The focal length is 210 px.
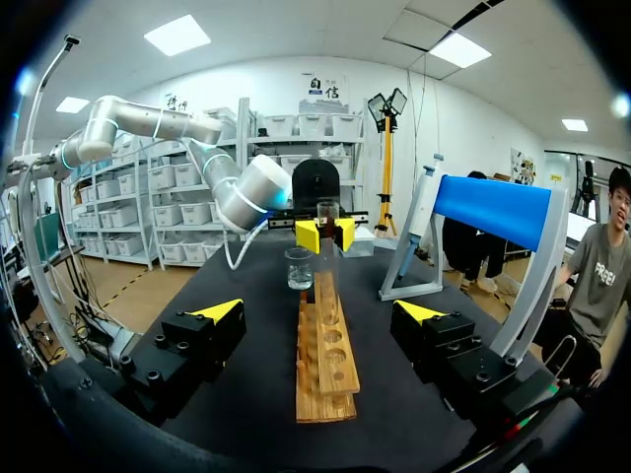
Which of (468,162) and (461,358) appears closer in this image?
(461,358)

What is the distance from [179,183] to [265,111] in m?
1.282

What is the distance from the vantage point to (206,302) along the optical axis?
391mm

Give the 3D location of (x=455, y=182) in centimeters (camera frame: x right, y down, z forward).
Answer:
(21.2, -7.6, 27.1)

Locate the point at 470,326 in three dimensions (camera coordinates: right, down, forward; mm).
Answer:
(61, 38, 60)

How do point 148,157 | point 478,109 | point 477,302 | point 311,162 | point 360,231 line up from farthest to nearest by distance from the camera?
1. point 478,109
2. point 148,157
3. point 477,302
4. point 360,231
5. point 311,162

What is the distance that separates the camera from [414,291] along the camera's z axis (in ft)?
1.382

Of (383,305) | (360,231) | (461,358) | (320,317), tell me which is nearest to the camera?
(461,358)

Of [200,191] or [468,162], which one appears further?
[468,162]

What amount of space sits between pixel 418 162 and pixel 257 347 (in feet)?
9.144

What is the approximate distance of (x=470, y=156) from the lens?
2.450 meters

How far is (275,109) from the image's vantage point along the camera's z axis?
83.83 inches

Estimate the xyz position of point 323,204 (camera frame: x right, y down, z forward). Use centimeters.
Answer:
(0.4, -2.5, 19.5)

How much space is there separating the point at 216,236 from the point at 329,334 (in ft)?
7.375

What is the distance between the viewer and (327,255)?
213 millimetres

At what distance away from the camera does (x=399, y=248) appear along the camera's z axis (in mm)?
392

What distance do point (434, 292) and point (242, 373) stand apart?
43.2 centimetres

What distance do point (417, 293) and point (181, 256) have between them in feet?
7.729

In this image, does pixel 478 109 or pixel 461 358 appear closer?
pixel 461 358

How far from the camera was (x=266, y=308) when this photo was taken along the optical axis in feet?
1.279

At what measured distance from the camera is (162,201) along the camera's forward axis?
223.6 cm

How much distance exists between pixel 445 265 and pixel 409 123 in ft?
6.038

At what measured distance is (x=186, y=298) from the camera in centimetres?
39.5
